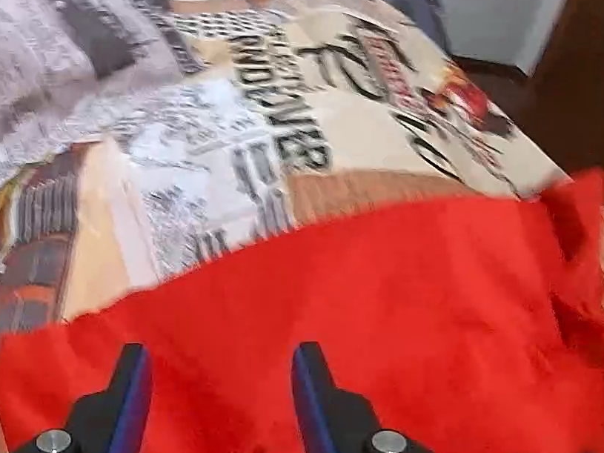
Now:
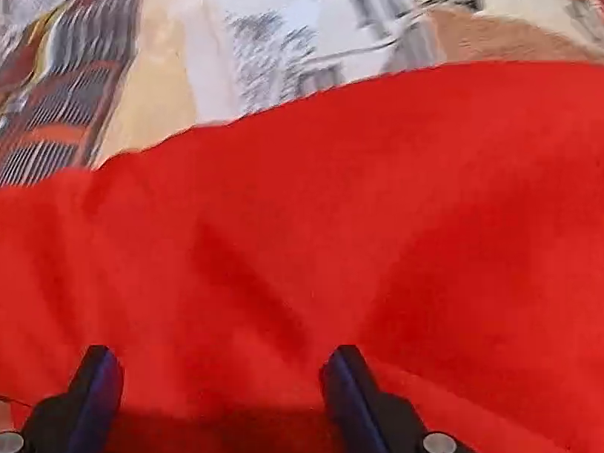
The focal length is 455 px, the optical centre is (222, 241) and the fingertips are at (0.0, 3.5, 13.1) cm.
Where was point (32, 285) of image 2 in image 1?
[42, 402]
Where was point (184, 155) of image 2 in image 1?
[128, 311]
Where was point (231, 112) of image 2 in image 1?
[151, 271]
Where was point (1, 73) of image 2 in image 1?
out of view
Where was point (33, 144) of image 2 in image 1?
[16, 301]
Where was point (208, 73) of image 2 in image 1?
[132, 242]
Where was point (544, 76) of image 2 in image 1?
[374, 220]
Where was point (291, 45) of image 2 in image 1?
[189, 214]
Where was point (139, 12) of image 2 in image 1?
[78, 190]
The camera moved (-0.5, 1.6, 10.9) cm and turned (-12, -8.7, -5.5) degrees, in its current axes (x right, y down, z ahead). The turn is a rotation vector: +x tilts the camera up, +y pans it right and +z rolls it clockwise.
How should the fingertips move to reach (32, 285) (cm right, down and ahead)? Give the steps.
Same point in image 1: (42, 402)
Lens distortion: too large to triangulate
Estimated depth ≈ 13.6 cm
Right of the camera ≈ -6.1 cm
Down from the camera ≈ 1.4 cm
From the fingertips = (right, down, depth) - fingertips = (-6.1, 1.4, 13.6) - (0.0, 3.5, 13.1) = (-6.1, -2.1, 0.5) cm
If I closed now, would that point be between the fingertips? no
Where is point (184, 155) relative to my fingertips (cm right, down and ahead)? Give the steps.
Same point in image 1: (128, 311)
Lens distortion: too large to triangulate
Estimated depth ≈ 16.9 cm
Right of the camera = (x - centre x) * depth / focal length = (184 - 222) * 16.9 / 455 = -1.4 cm
Down from the camera = (y - centre y) * depth / focal length = (155 - 241) * 16.9 / 455 = -3.2 cm
From the fingertips = (right, down, depth) - fingertips = (-1.4, -3.2, 16.9) - (0.0, 3.5, 13.1) = (-1.4, -6.7, 3.8) cm
If I closed now, would that point be between the fingertips? no
